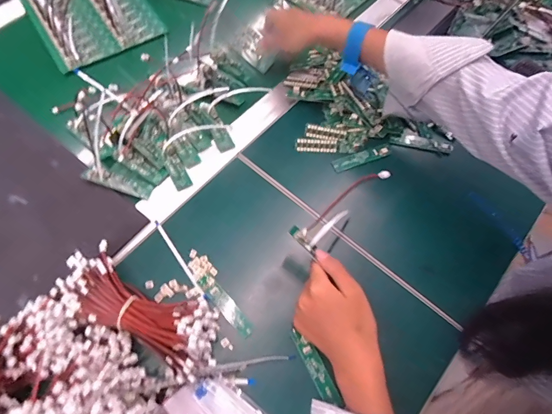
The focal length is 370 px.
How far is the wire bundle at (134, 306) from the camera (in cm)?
38.2
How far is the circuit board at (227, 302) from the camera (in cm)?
40.8
